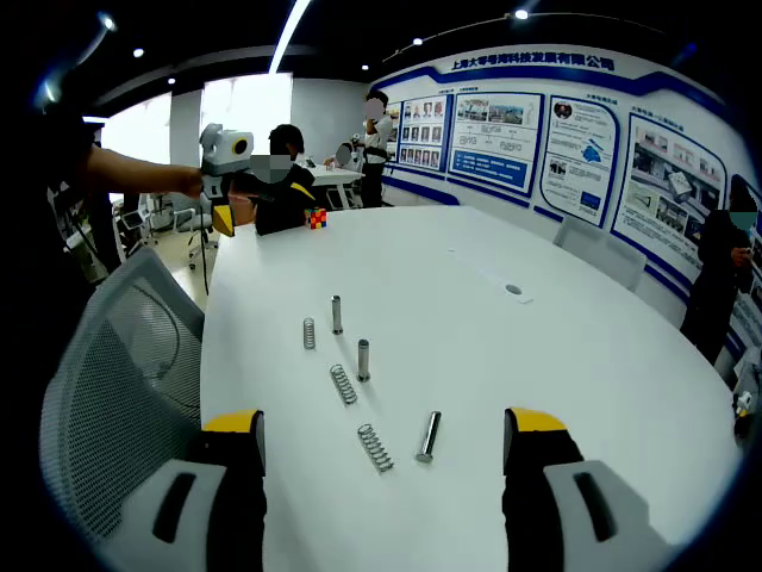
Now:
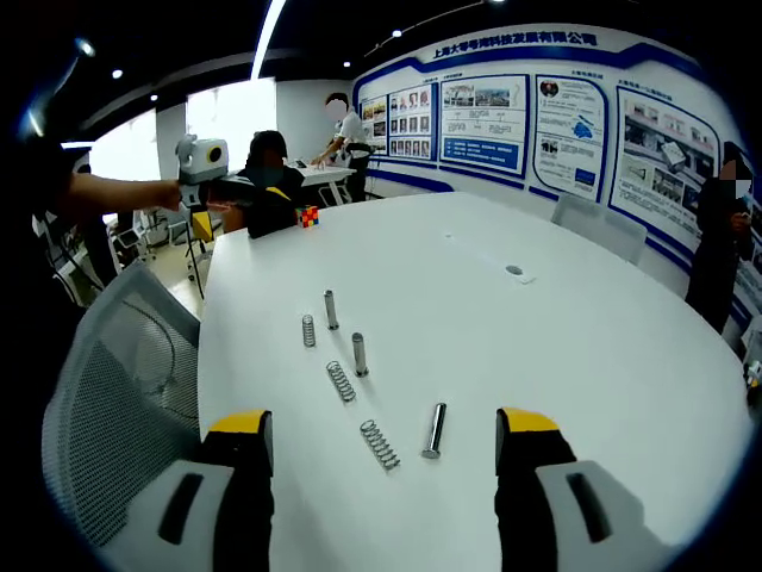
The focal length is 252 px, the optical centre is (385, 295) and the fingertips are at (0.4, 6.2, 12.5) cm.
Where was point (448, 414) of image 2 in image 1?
[442, 421]
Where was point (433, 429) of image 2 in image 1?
[428, 435]
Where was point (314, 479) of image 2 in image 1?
[310, 478]
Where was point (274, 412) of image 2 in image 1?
[266, 413]
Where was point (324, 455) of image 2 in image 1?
[321, 455]
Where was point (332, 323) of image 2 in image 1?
[337, 328]
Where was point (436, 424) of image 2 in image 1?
[430, 431]
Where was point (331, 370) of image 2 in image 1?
[334, 372]
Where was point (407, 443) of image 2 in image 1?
[402, 447]
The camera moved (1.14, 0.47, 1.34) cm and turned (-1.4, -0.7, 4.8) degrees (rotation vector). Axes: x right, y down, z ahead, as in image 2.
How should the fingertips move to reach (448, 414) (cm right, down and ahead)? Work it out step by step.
In image 1: (442, 421)
Lens distortion: too large to triangulate
Estimated depth ≈ 23.1 cm
Right of the camera ≈ 6.5 cm
Down from the camera ≈ 12.1 cm
Offset = (right, down, depth) - fingertips = (6.5, 12.1, 23.1) - (0.4, 6.2, 12.5) = (6.1, 5.9, 10.6) cm
Between the fingers? no
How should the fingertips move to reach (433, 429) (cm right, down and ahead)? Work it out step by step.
In image 1: (428, 435)
Lens distortion: too large to triangulate
Estimated depth ≈ 21.2 cm
Right of the camera ≈ 4.6 cm
Down from the camera ≈ 12.8 cm
Offset = (right, down, depth) - fingertips = (4.6, 12.8, 21.2) - (0.4, 6.2, 12.5) = (4.2, 6.6, 8.7) cm
Between the fingers? no
